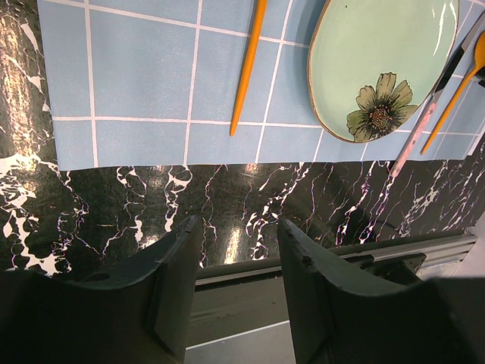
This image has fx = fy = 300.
Q: Which way should I slide the picture under the crop box to centre the pale green flower-printed plate seen at (380, 52), left or right?
A. left
B. right
A: A. left
Q: Would the part of the pale green flower-printed plate seen at (380, 52) survive a crop that discards the left half of the image?
A. no
B. yes
A: B. yes
